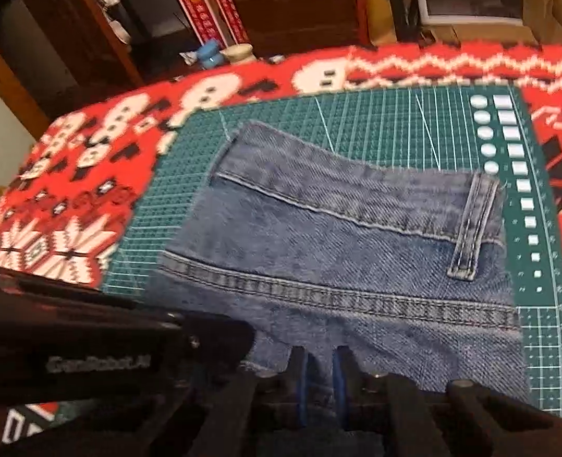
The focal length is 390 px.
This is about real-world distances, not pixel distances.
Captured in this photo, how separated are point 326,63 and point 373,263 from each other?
0.252m

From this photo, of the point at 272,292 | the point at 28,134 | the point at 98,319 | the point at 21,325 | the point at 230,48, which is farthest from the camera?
the point at 230,48

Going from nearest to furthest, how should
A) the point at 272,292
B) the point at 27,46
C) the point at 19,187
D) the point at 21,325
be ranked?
1. the point at 21,325
2. the point at 272,292
3. the point at 19,187
4. the point at 27,46

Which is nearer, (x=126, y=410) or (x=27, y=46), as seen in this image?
(x=126, y=410)

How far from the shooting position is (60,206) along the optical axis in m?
0.366

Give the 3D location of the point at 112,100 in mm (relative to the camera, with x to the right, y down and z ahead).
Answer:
(-237, -181, 488)

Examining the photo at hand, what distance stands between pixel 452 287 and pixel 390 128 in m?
0.146

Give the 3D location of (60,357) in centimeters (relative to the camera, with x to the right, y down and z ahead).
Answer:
(-5.2, 2.8, 7.5)

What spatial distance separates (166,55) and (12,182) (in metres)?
1.634

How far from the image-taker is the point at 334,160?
0.703 feet

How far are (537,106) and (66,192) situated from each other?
0.450 meters

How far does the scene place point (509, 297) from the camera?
141 millimetres

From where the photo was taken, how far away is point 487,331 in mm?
138

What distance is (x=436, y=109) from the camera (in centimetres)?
26.1

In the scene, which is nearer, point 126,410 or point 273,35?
point 126,410

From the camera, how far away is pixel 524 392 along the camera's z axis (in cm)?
12.0

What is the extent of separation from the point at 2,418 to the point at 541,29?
160.2 cm

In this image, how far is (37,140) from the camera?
1273mm

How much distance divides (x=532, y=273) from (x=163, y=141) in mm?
327

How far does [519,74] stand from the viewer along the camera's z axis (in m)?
0.262

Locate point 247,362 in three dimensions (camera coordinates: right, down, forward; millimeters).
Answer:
(-16, 61, 170)

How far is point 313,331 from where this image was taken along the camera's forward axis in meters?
0.165

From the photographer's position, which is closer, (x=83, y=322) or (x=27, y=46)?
(x=83, y=322)
